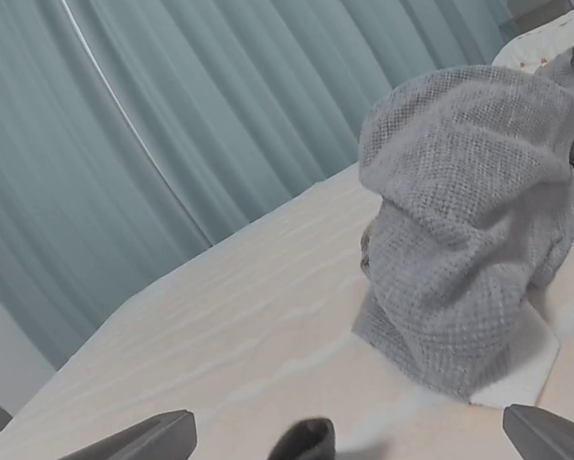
Point 90,396 sits deeper in the scene than point 522,120, by 26.8 centimeters.
From the lens, point 135,205 is about 150.2 centimeters away.
When point 65,392 and point 330,237 are compared by camera distance, the farther is point 65,392.
In this image, the depth of point 220,158 is roughly 139.5 centimeters.
From the viewpoint of this photo, point 486,35 is 115.4 centimeters away.
The 3D distance between point 90,396 and point 135,205 comes to 117.7 centimeters.
